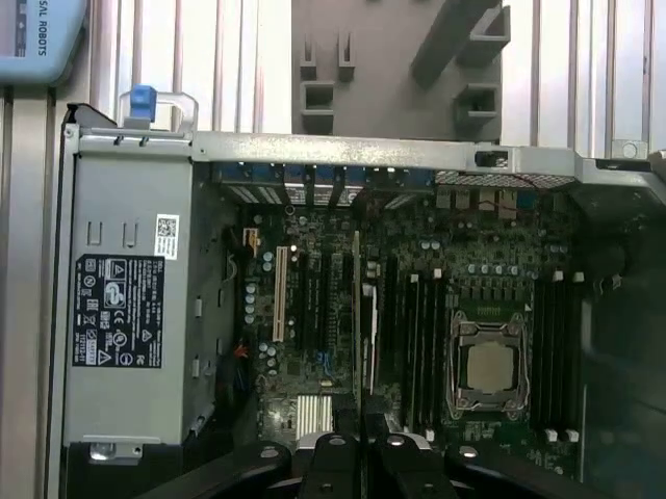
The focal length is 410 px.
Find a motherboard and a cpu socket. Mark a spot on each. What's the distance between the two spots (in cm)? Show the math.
Motherboard: pixel (454, 340), depth ≈ 38.7 cm
Cpu socket: pixel (489, 379), depth ≈ 38.2 cm
Offset in the image plane ≈ 4.8 cm
Depth offset = 38.7 − 38.2 = 0.5 cm
Distance = √(offset in the image plane² + depth offset²) = √(4.8² + 0.5²) = 4.8 cm
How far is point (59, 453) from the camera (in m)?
0.23
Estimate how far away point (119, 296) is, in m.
0.23
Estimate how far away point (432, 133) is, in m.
0.41
